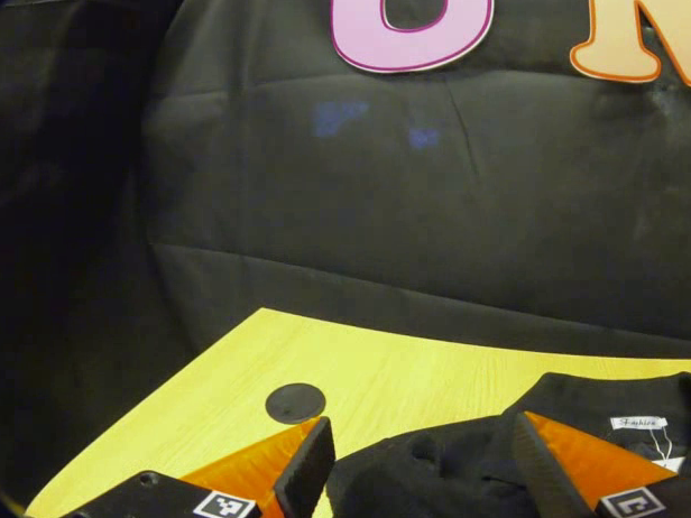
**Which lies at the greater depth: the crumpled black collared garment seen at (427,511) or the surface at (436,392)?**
The surface at (436,392)

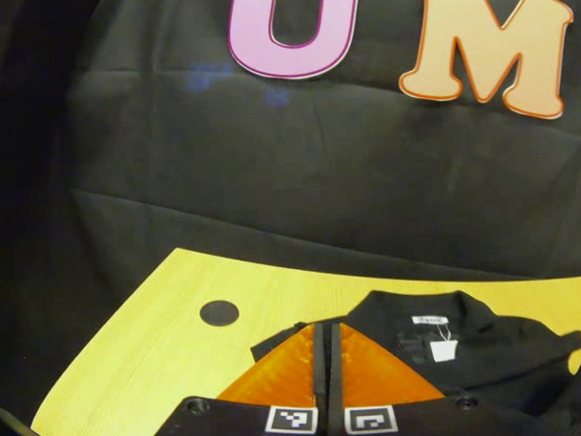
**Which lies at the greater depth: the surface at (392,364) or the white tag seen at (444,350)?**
The white tag seen at (444,350)

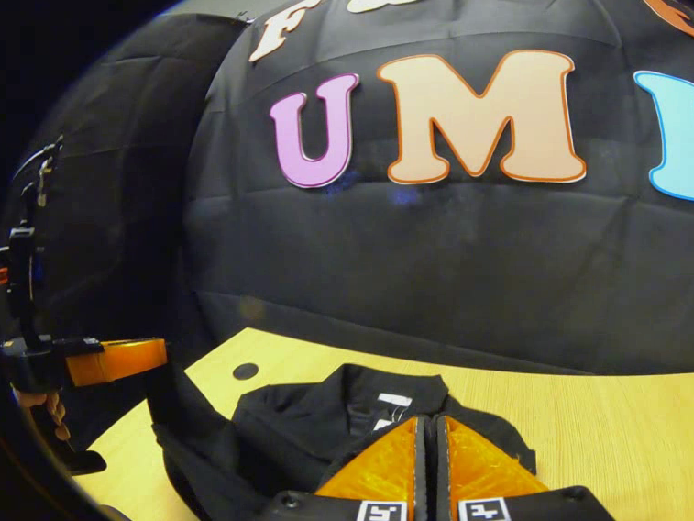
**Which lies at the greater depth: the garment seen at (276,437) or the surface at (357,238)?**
The surface at (357,238)

